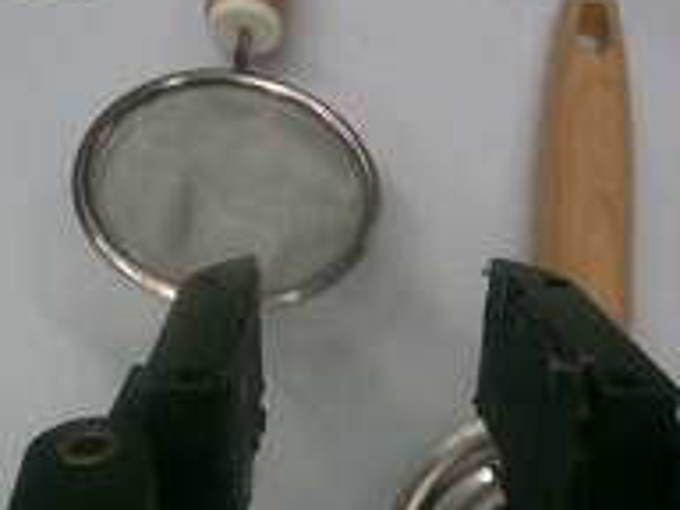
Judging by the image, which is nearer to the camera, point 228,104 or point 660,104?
point 228,104

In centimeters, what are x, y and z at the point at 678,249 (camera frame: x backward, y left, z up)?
(-20.4, -8.7, 0.1)

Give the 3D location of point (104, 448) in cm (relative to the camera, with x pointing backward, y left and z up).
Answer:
(-7.0, 2.2, -1.8)

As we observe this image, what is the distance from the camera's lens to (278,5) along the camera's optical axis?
209 millimetres

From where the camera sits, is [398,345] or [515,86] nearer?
[398,345]

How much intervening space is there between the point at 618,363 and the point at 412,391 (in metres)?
0.11

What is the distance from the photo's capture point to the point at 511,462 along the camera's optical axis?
91 millimetres

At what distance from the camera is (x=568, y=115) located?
20.4cm

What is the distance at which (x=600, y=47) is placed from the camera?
0.23 meters

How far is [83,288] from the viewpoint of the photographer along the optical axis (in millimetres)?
192

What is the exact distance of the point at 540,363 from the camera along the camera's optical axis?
86 mm

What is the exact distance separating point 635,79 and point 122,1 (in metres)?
0.16

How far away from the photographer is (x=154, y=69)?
0.23 meters

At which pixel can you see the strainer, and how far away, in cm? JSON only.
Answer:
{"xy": [224, 185], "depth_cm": 20.4}

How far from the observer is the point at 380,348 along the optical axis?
187mm

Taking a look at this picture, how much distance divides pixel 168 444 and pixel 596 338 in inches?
1.81
